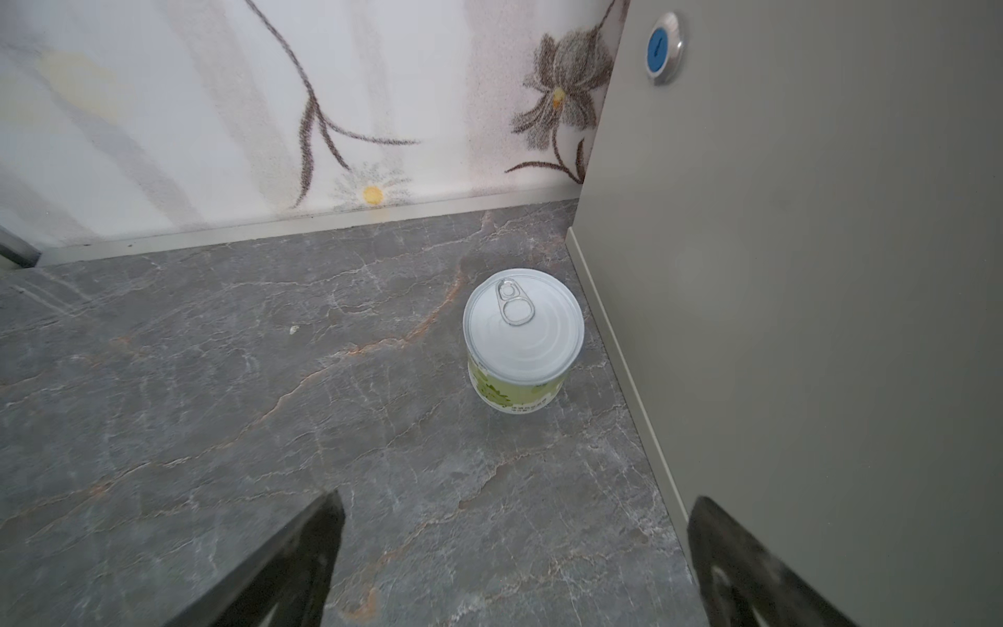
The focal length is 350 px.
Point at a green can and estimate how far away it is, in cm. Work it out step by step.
Pixel: (524, 323)
Edges: (465, 341), (583, 341)
Span in the image = 583 - 465 = 118 px
Real span ≈ 7.1 cm
Depth = focal length × real span / span in the image = 350 × 7.1 / 118 = 21.1 cm
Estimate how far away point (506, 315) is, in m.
0.220
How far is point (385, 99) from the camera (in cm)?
28.9
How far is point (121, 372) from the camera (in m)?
0.250
